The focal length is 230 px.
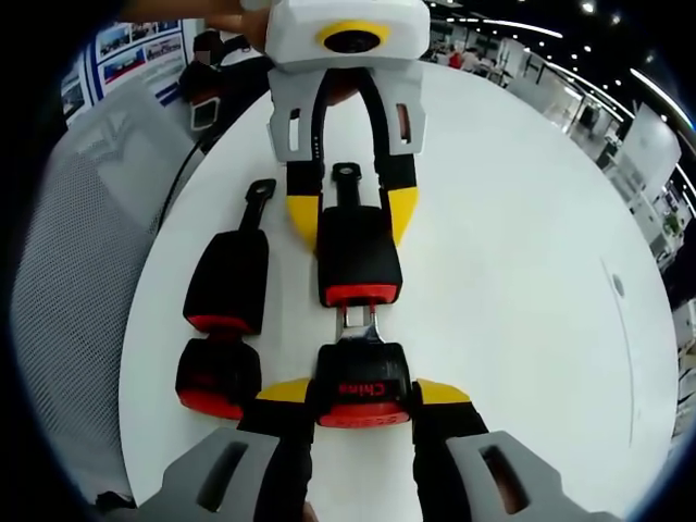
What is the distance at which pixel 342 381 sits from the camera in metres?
0.11

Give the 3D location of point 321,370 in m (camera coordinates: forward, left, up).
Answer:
(0.115, 0.018, -0.053)

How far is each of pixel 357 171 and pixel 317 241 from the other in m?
0.10

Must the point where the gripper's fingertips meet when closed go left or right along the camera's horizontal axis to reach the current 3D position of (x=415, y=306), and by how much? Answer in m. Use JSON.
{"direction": "right", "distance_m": 0.039}

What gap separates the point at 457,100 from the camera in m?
0.43

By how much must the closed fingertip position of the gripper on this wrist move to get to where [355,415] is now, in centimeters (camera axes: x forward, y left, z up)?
(-2.8, 0.4, -1.0)

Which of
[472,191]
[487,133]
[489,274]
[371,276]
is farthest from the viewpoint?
[487,133]

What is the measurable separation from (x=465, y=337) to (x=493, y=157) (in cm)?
29.8

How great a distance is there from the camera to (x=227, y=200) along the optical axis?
209 mm

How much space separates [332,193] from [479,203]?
15.8cm

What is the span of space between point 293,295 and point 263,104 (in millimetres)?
440

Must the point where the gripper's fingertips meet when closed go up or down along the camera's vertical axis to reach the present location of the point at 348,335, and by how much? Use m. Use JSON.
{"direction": "up", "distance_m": 0.023}

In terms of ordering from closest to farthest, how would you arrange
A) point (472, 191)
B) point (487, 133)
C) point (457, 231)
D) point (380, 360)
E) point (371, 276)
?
point (380, 360) < point (371, 276) < point (457, 231) < point (472, 191) < point (487, 133)

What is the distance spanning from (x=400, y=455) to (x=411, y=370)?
5.9 centimetres

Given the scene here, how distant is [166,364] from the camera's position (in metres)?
0.12

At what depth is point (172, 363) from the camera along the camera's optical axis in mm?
125

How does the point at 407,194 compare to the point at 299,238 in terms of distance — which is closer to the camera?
the point at 407,194

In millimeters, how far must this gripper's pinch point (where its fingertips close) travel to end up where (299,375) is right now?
40

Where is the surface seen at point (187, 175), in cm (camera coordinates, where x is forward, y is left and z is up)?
(23.9, 23.2, 13.2)

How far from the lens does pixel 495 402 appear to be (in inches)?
4.85

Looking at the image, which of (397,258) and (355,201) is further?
(355,201)

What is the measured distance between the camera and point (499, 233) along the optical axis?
201mm

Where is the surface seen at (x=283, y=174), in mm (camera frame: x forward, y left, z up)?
(229, 79, 105)

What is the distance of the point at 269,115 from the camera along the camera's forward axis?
32.4 centimetres

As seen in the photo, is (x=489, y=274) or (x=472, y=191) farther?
(x=472, y=191)

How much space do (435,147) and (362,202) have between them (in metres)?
0.17

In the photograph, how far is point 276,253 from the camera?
0.582 feet
